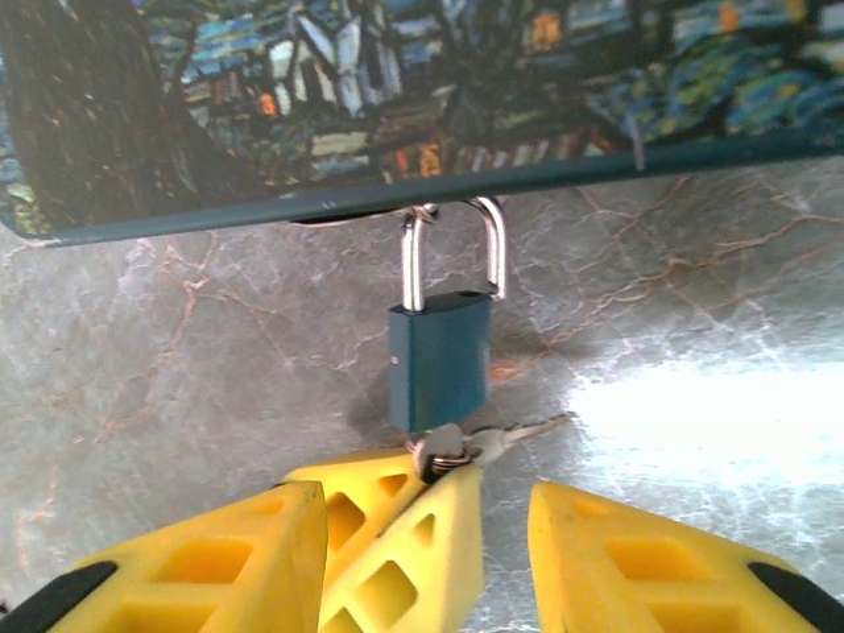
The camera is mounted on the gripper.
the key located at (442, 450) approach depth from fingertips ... 19 millimeters
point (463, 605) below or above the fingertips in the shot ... below
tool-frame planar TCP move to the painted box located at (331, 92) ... 12 millimeters left and 69 millimeters up
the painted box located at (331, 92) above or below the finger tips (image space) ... above
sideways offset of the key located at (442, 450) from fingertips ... 3 millimeters right
